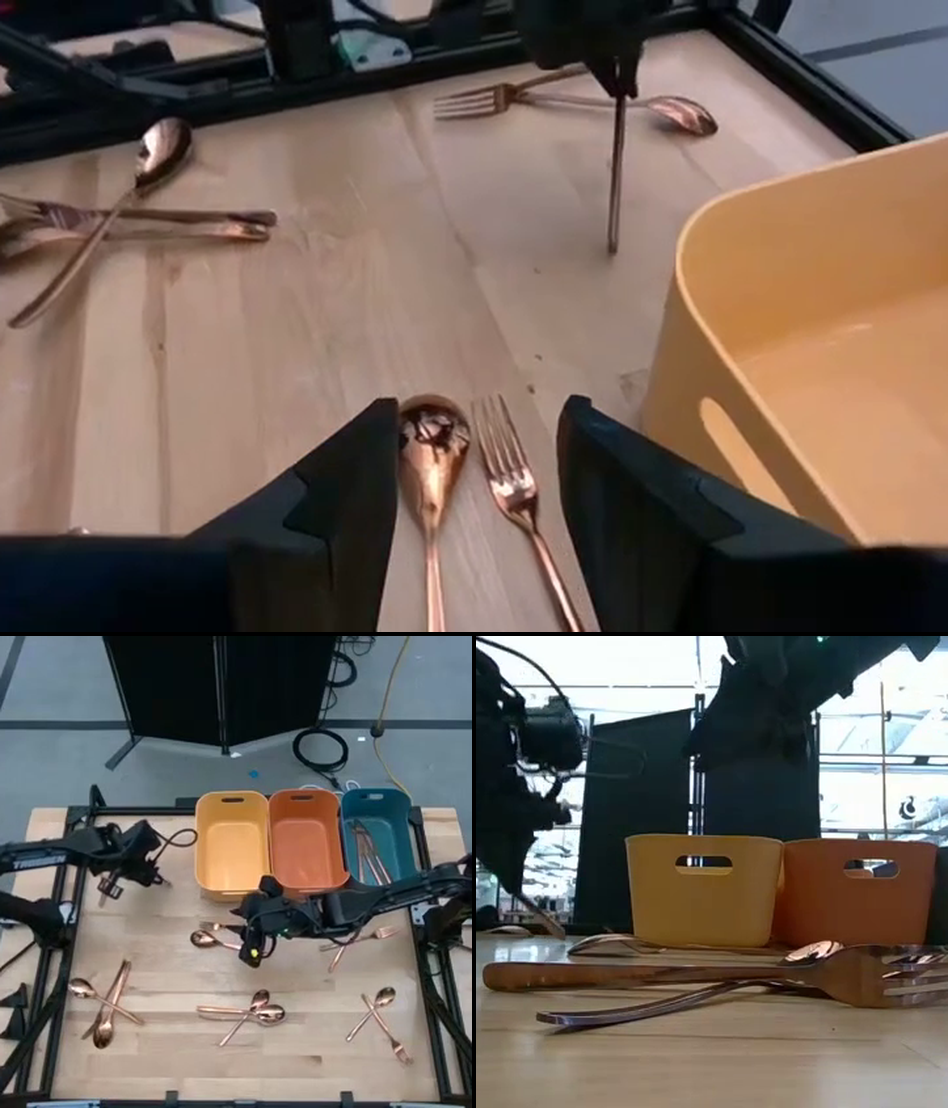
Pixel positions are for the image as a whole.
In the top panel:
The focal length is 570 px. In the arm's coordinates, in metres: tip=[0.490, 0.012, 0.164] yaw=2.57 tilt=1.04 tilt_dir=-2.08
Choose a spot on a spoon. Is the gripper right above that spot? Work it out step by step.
Spoon: pixel (432, 441)
Where the gripper would land: (488, 610)
Offset right in the image ≈ -0.023 m
Offset up in the image ≈ 0.077 m
Image right, in the arm's axes = (cos(yaw), sin(yaw)) = (cos(2.57), sin(2.57)) = (-0.841, 0.541)
Image up, in the arm's axes = (-sin(yaw), cos(yaw)) = (-0.541, -0.841)
Move = offset right × image right + offset up × image up = -0.023 × (-0.841, 0.541) + 0.077 × (-0.541, -0.841) = (-0.022, -0.077) m
Goal = tip + move = (0.490, 0.012) + (-0.022, -0.077) = (0.468, -0.065) m
Length of the move = √((-0.022)² + (-0.077)²) = 0.080 m
Lined up (within 0.02 m)? 0.080 ≥ 0.02, so no
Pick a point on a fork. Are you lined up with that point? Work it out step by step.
Fork: pixel (506, 446)
Where the gripper would land: (488, 610)
Offset right in the image ≈ 0.013 m
Offset up in the image ≈ 0.075 m
Image right, in the arm's axes = (cos(yaw), sin(yaw)) = (cos(2.57), sin(2.57)) = (-0.841, 0.541)
Image up, in the arm's axes = (-sin(yaw), cos(yaw)) = (-0.541, -0.841)
Move = offset right × image right + offset up × image up = 0.013 × (-0.841, 0.541) + 0.075 × (-0.541, -0.841) = (-0.052, -0.056) m
Goal = tip + move = (0.490, 0.012) + (-0.052, -0.056) = (0.438, -0.044) m
Length of the move = √((-0.052)² + (-0.056)²) = 0.076 m
Lined up (within 0.02 m)? 0.076 ≥ 0.02, so no
